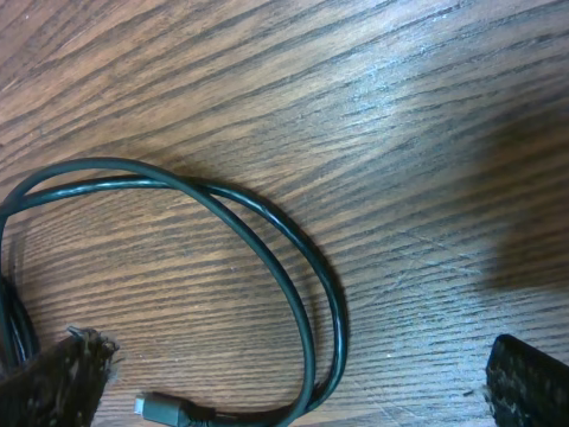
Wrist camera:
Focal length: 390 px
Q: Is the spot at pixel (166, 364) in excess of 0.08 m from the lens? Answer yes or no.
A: Yes.
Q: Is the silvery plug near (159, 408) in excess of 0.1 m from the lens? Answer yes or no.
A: Yes.
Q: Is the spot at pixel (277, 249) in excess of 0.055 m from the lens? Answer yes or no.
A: Yes.
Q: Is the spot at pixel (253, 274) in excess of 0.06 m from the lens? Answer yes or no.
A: Yes.
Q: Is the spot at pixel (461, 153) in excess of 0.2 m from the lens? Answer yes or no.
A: No.
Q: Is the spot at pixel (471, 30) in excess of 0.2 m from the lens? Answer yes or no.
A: No.
